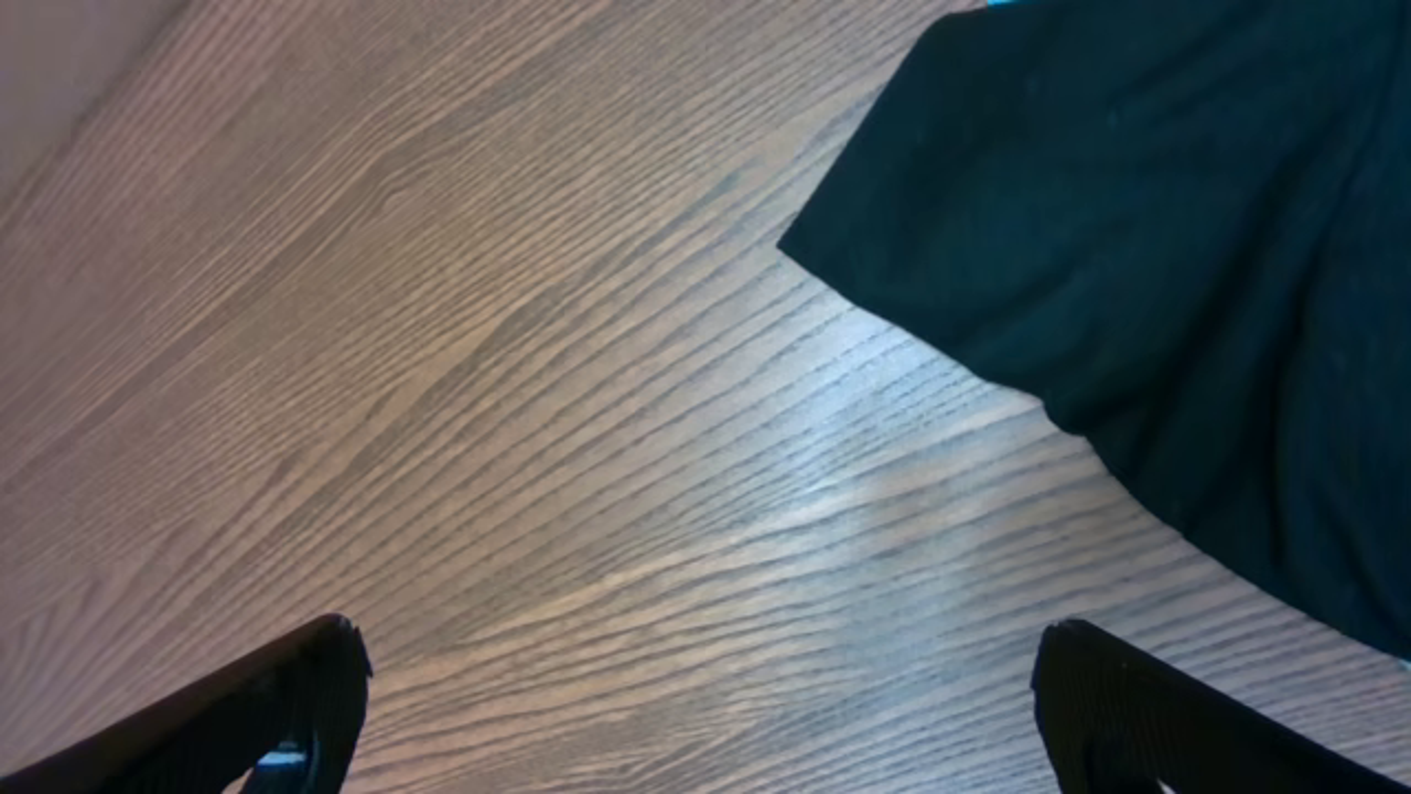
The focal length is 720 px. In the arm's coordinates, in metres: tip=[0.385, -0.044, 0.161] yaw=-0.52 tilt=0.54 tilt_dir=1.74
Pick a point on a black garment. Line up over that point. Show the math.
Black garment: pixel (1110, 206)
Going straight down, the gripper lands at: (872, 485)
Error right in the picture ≈ 0.071 m
Error up in the picture ≈ 0.090 m
Picture right, in the arm's axes = (cos(yaw), sin(yaw)) = (cos(-0.52), sin(-0.52)) = (0.868, -0.497)
Picture up, in the arm's axes = (-sin(yaw), cos(yaw)) = (0.497, 0.868)
Move = error right × picture right + error up × picture up = 0.071 × (0.868, -0.497) + 0.090 × (0.497, 0.868) = (0.106, 0.043) m
Goal = tip + move = (0.385, -0.044) + (0.106, 0.043) = (0.491, -0.001) m
Length of the move = √(0.106² + 0.043²) = 0.114 m
Lined up already (within 0.02 m)? 0.114 ≥ 0.02, so no
